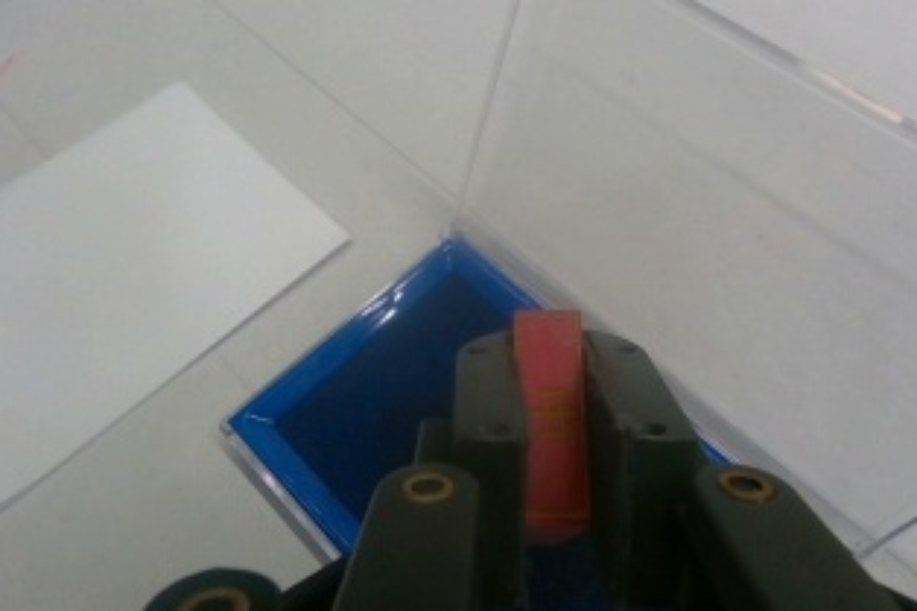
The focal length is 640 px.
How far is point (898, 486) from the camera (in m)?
0.170
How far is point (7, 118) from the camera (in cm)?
23.7
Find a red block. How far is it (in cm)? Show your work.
Position in the image: (550, 419)
Edge pixels: (546, 310), (556, 541)
Size in pixels = sqrt((556 - 546)^2 + (541 - 310)^2) = 231 px
Real size ≈ 3.8 cm
Distance = focal length * real size / size in pixels = 640 * 3.8 / 231 = 10.5 cm
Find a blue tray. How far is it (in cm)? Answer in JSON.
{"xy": [354, 396], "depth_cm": 16.7}
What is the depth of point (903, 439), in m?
0.176
